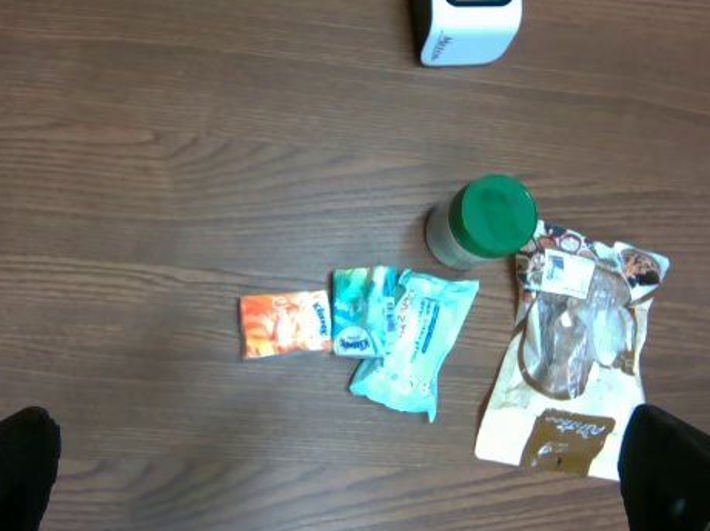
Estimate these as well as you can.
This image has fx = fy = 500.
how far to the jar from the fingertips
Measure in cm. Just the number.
32.9

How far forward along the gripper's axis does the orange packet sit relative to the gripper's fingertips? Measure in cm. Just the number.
27.8

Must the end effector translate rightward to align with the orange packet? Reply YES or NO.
NO

